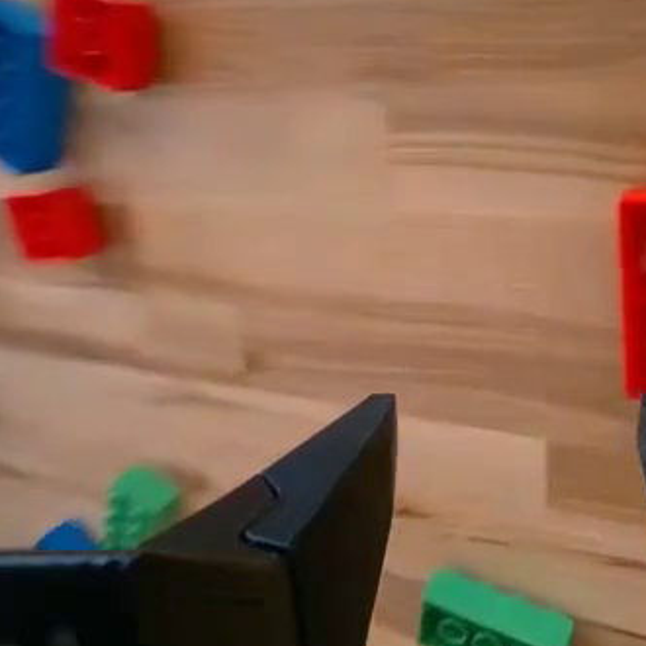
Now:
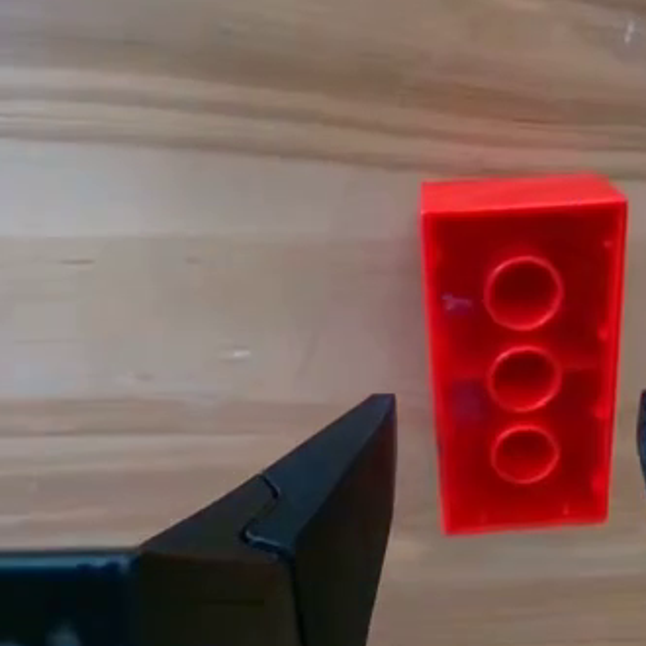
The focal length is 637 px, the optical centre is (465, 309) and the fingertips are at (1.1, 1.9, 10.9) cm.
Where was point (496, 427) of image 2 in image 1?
out of view
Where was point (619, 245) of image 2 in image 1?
out of view
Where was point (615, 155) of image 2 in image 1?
out of view
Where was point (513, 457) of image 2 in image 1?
out of view
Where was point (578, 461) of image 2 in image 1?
out of view
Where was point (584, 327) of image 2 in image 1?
out of view
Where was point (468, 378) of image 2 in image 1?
[642, 302]
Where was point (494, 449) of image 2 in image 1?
out of view
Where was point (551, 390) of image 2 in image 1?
out of view
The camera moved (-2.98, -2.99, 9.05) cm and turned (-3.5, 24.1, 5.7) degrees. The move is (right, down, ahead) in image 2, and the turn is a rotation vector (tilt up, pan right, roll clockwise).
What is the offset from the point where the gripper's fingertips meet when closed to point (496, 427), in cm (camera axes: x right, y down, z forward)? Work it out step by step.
Same point in image 1: out of view, so can't triangulate
Estimated depth: about 11.2 cm
Right of the camera = (x - centre x) * depth / focal length = (496 - 465) * 11.2 / 637 = 0.5 cm
Down from the camera = (y - centre y) * depth / focal length = (427 - 309) * 11.2 / 637 = 2.1 cm
Offset = (right, down, depth) - fingertips = (0.5, 2.1, 11.2) - (1.1, 1.9, 10.9) = (-0.6, 0.2, 0.3) cm
Between the fingers? yes
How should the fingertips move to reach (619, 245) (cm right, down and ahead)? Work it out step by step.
Same point in image 1: out of view, so can't triangulate
Estimated depth: about 10.1 cm
Right of the camera = (x - centre x) * depth / focal length = (619 - 465) * 10.1 / 637 = 2.4 cm
Down from the camera = (y - centre y) * depth / focal length = (245 - 309) * 10.1 / 637 = -1.0 cm
Offset = (right, down, depth) - fingertips = (2.4, -1.0, 10.1) - (1.1, 1.9, 10.9) = (1.3, -2.9, -0.8) cm
Between the fingers? no
